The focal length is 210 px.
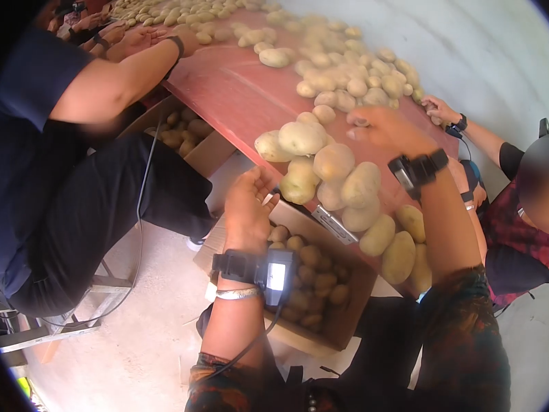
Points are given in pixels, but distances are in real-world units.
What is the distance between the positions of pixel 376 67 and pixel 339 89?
0.229 meters

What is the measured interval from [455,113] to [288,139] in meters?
0.612

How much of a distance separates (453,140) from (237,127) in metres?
0.879

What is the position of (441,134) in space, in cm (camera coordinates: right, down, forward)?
(66.7, -30.2, 61.9)

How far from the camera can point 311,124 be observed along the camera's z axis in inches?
13.88

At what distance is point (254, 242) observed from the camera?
25.8cm

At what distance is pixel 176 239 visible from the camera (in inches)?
28.32

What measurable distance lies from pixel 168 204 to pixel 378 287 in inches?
22.48

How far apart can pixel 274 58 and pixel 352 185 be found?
45.0 centimetres

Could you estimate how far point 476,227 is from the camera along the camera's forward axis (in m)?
0.334

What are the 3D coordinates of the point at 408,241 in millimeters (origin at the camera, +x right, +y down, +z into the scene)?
(252, 67, 338)

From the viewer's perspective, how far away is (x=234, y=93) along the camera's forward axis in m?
0.469

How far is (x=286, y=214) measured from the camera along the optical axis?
65.1 centimetres

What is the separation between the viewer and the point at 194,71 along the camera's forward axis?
0.484m

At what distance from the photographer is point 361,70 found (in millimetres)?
501

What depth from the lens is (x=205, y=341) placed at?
22.4 centimetres

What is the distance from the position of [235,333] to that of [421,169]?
30.7 centimetres

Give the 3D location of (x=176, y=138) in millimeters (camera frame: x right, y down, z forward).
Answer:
(-322, -219, 610)
